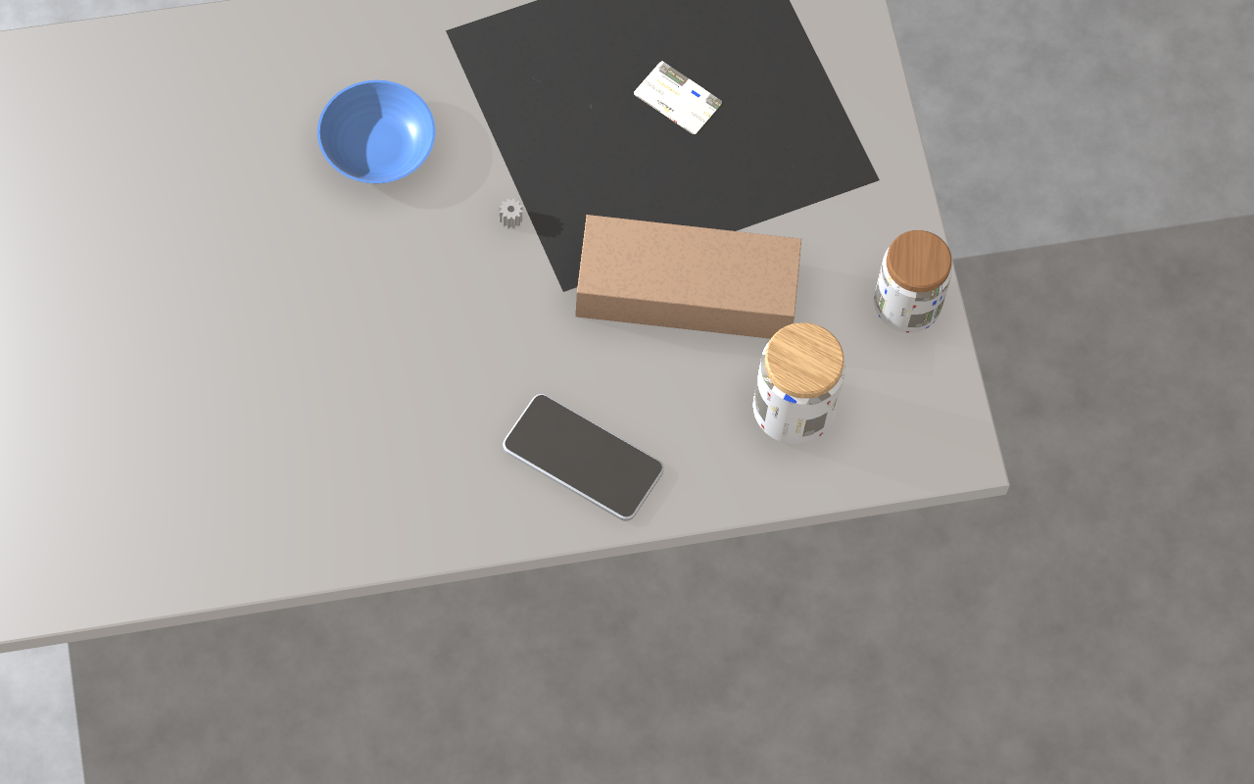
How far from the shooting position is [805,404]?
330.2 centimetres

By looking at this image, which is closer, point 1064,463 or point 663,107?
point 663,107

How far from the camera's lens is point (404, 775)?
386.1 cm

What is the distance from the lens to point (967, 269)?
4.177 m

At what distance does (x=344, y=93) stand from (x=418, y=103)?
0.271ft

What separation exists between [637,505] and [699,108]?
0.487 m

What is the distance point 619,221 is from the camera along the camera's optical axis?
343.6 centimetres

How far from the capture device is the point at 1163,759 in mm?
3910

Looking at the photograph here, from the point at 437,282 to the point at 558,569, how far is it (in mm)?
629

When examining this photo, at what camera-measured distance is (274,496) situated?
3353 mm

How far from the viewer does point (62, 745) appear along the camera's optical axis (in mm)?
3859

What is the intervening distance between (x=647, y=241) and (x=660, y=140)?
0.554 feet

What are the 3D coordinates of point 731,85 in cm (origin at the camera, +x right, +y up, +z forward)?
(11.7, 34.2, 358.0)

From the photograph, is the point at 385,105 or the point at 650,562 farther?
the point at 650,562

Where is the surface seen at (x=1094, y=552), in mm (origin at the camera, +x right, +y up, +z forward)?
(587, -201, 4019)

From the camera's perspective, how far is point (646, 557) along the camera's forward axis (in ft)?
13.096

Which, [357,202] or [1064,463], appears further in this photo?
[1064,463]
